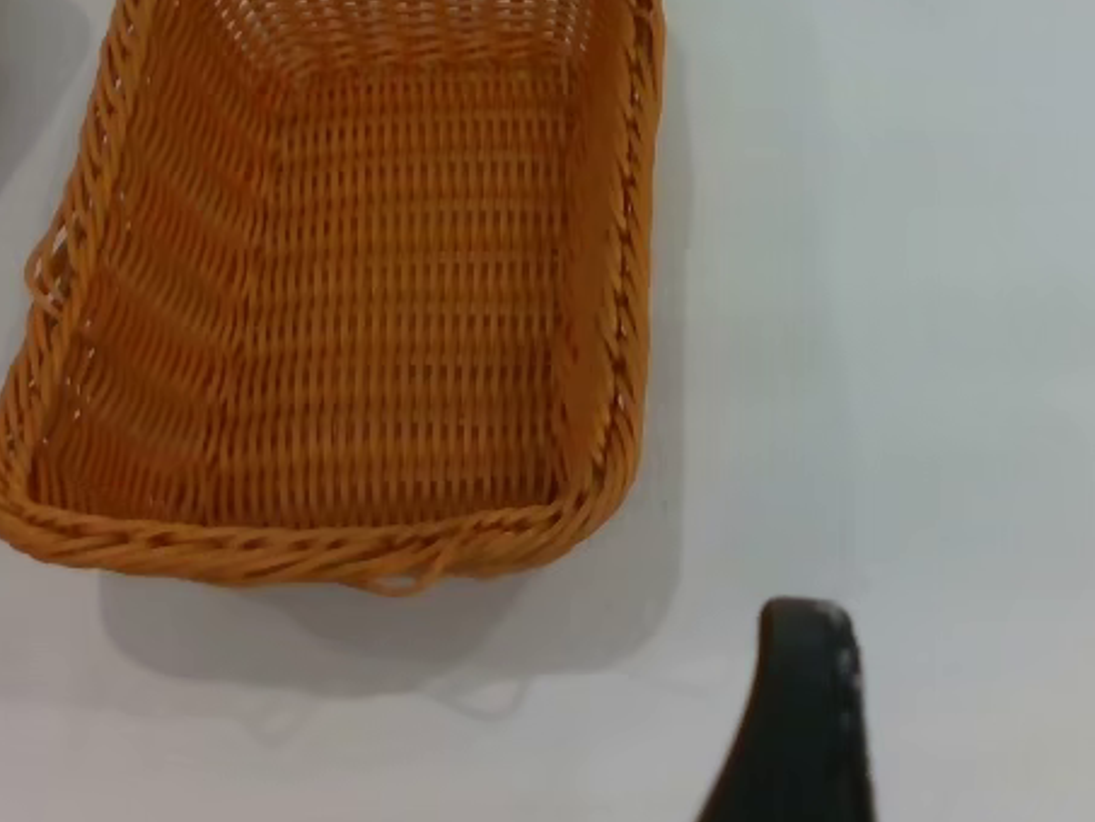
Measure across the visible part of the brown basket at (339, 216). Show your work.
Physical span ≈ 19.6 cm
Edge pixels: (68, 188), (648, 236)
Apparent span = sqrt((648 - 68)^2 + (236 - 188)^2) = 582 px
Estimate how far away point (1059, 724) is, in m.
0.46
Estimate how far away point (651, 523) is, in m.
0.50
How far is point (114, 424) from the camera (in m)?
0.48
